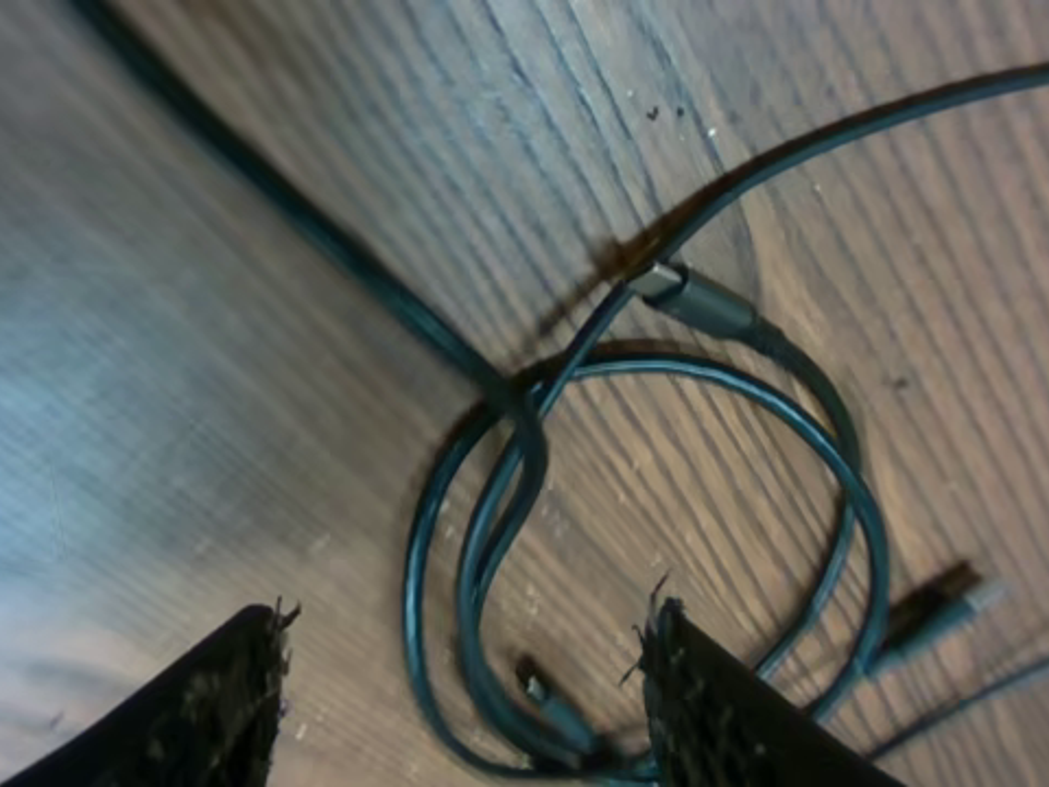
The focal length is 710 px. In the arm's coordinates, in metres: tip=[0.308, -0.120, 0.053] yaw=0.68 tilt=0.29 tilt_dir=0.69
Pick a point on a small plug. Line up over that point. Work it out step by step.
Small plug: at (680, 294)
Spot straight below the gripper: (385, 435)
Gap right in the image ≈ 0.061 m
Gap up in the image ≈ 0.028 m
Image right, in the arm's axes = (cos(yaw), sin(yaw)) = (cos(0.68), sin(0.68)) = (0.778, 0.629)
Image up, in the arm's axes = (-sin(yaw), cos(yaw)) = (-0.629, 0.778)
Move = gap right × image right + gap up × image up = 0.061 × (0.778, 0.629) + 0.028 × (-0.629, 0.778) = (0.030, 0.060) m
Target = tip + move = (0.308, -0.120) + (0.030, 0.060) = (0.338, -0.060) m
Distance to move = √(0.030² + 0.060²) = 0.067 m
Lined up to begin with (within 0.02 m)? 0.067 ≥ 0.02, so no
